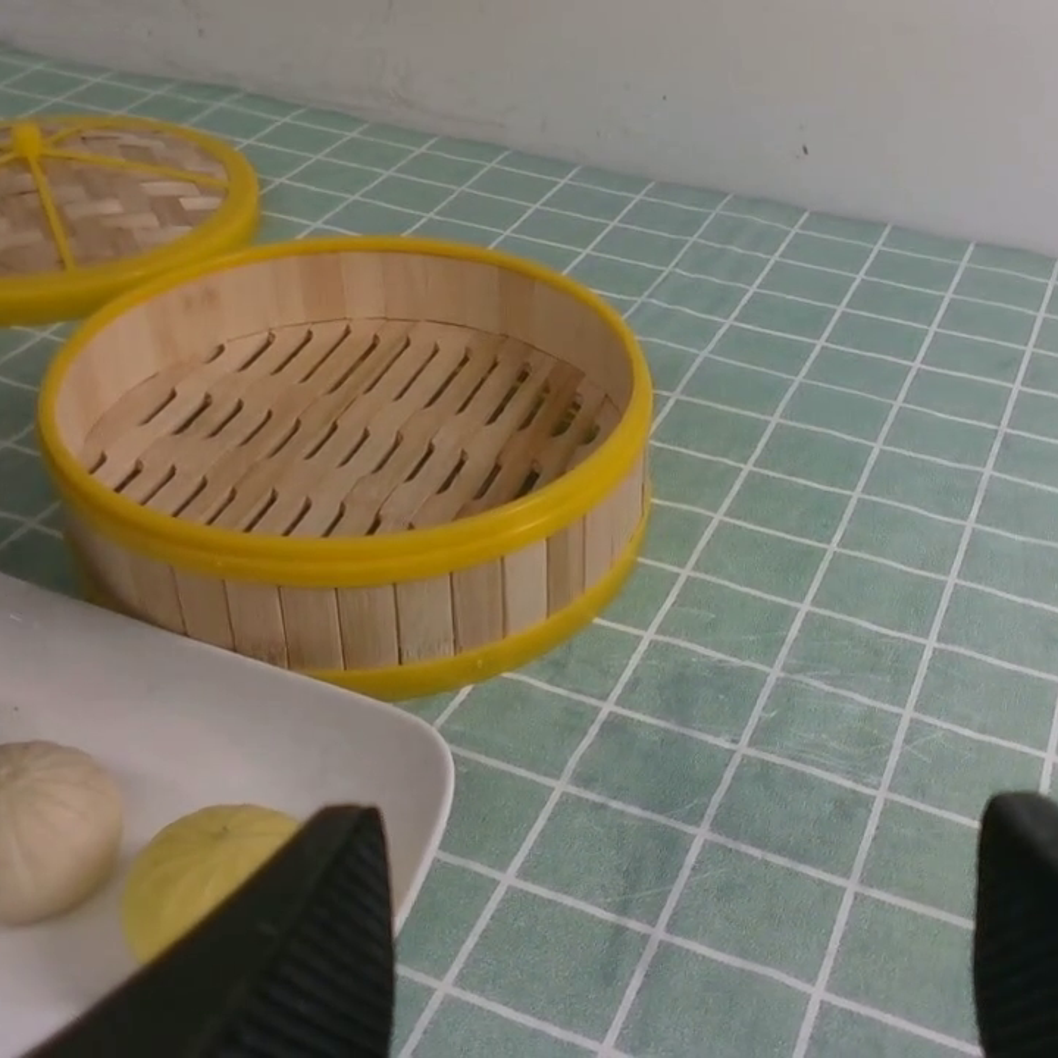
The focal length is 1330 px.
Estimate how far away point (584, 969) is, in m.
0.378
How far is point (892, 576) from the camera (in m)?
0.523
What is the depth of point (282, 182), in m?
0.786
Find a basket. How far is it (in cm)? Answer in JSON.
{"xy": [346, 413], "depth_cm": 54.6}
